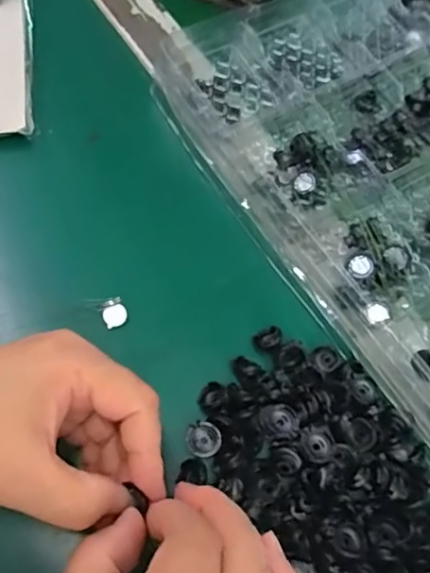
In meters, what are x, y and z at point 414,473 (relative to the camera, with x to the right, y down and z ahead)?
(0.094, 0.092, 0.283)

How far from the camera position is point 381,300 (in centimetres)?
30.9

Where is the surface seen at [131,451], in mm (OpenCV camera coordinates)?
(-34, 65, 213)

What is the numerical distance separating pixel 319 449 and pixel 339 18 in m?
0.301

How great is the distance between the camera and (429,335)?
1.011ft

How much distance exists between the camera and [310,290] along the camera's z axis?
326 millimetres

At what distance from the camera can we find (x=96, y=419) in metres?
0.236

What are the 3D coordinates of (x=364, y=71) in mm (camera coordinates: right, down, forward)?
(96, -144, 385)

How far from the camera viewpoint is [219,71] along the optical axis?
1.174 feet

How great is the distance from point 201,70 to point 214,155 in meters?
0.056

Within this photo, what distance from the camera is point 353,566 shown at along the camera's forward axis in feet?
0.845

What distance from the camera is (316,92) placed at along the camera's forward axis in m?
0.367

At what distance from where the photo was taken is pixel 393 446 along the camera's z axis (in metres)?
0.282

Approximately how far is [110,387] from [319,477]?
12.3 centimetres

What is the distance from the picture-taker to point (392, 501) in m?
0.271
